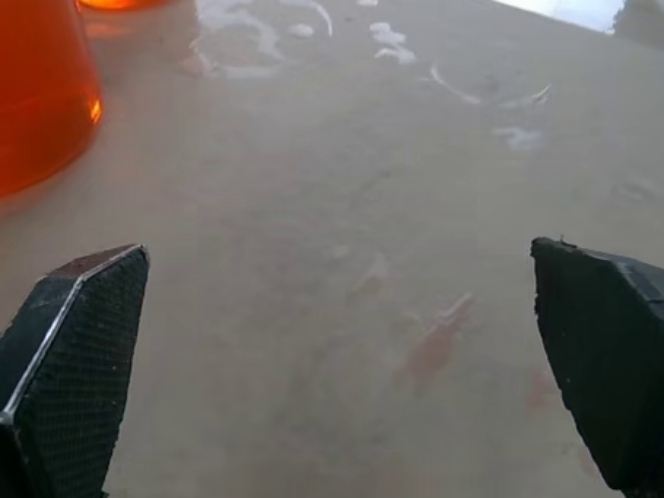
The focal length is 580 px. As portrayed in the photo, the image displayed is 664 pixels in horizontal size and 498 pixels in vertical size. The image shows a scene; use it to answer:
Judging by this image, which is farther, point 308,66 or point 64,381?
point 308,66

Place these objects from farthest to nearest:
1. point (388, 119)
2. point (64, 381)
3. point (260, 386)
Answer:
point (388, 119) > point (260, 386) > point (64, 381)

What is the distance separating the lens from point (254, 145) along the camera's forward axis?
0.189 m

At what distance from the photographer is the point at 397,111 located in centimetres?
20.1

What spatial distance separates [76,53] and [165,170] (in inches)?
1.81

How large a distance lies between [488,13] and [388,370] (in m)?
0.177

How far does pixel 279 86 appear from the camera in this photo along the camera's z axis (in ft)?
0.695

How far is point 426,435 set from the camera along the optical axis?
12.8 cm

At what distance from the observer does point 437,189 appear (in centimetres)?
17.6

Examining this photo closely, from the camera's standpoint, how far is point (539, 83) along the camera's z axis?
8.34 inches

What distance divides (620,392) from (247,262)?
10.1 centimetres

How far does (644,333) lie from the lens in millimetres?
74

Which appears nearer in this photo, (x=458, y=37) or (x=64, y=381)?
(x=64, y=381)

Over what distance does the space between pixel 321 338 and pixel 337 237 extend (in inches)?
1.29

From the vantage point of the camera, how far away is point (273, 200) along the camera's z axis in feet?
0.567

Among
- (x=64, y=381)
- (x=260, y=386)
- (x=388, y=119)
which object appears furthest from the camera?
(x=388, y=119)

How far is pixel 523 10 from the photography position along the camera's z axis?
0.249 meters

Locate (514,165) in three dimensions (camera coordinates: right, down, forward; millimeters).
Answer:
(56, -26, 183)

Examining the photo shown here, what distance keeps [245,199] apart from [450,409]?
0.275ft

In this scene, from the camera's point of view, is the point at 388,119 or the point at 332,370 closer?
the point at 332,370

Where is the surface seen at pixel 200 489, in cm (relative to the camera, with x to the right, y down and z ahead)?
(-2.7, 5.0, 11.8)

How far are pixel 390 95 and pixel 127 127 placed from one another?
0.307ft

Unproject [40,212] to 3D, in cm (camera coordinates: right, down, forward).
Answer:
(-8.9, -1.1, 16.9)
